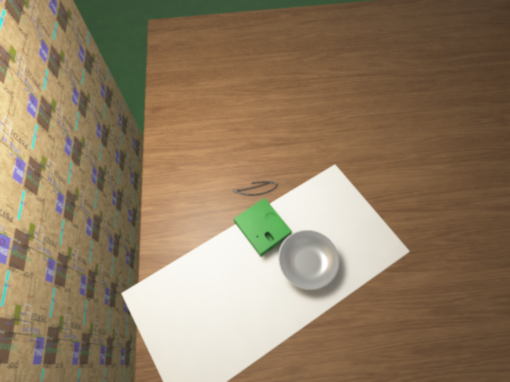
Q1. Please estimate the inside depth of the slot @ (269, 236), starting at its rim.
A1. 0.9 in.

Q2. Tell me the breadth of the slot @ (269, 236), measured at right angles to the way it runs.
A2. 0.6 in.

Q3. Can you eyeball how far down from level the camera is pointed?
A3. 64°.

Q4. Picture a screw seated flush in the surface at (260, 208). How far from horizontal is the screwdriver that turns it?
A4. 90°.

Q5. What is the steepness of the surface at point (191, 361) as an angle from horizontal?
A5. 0°.

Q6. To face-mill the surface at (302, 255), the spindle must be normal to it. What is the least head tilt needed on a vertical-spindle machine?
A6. 0°.

